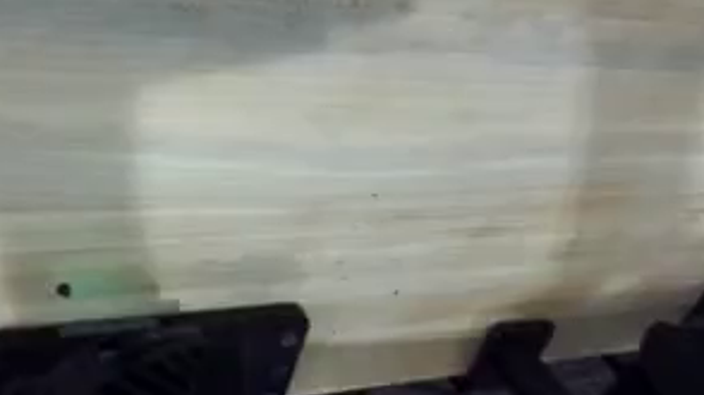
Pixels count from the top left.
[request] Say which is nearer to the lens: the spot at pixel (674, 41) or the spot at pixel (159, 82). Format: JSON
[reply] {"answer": "spot at pixel (159, 82)"}
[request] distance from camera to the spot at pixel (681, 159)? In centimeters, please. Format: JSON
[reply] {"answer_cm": 48.1}
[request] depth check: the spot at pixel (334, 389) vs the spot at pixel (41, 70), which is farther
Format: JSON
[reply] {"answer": "spot at pixel (334, 389)"}
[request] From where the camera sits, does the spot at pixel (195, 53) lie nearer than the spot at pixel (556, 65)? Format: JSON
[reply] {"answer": true}
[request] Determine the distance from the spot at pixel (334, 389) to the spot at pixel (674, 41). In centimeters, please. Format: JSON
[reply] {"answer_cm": 23.6}
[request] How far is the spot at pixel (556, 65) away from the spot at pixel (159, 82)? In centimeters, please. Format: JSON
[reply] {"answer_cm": 17.9}
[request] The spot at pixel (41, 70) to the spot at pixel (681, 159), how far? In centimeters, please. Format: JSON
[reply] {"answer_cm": 33.6}
